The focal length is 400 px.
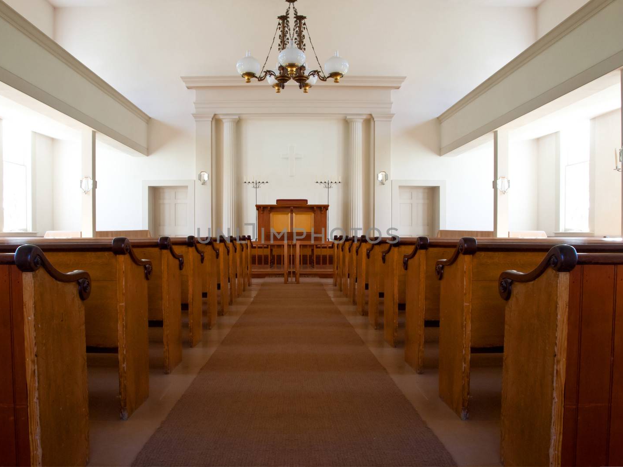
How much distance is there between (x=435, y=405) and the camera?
6.75 ft

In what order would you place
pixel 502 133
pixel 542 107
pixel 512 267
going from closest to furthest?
pixel 512 267 → pixel 542 107 → pixel 502 133

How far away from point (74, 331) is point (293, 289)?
15.4 ft

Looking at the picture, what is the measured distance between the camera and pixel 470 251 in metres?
1.82

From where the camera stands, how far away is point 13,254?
1.14 m

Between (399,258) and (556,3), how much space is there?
31.8ft

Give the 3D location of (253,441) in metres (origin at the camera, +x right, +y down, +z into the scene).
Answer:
(-0.24, 0.85, 1.65)

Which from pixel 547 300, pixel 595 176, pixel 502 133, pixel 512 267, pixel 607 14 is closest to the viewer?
pixel 547 300

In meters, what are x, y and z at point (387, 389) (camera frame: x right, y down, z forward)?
(0.42, 0.86, 2.25)

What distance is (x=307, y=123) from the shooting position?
10.0m

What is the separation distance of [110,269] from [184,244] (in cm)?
111

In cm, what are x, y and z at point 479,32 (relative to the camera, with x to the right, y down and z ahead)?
(402, -485, 990)

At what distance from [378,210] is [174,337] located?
738cm

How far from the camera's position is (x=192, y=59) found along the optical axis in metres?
9.54

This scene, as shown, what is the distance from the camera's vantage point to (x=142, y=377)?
81.4 inches

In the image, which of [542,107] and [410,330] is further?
[542,107]

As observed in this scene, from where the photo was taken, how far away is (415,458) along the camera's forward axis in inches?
61.4

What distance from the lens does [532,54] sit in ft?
20.1

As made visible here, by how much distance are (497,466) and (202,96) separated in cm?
929

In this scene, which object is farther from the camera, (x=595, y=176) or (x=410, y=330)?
(x=595, y=176)

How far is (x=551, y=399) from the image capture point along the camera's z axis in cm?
124

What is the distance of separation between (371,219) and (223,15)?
5.95 m

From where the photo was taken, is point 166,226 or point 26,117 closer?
point 26,117
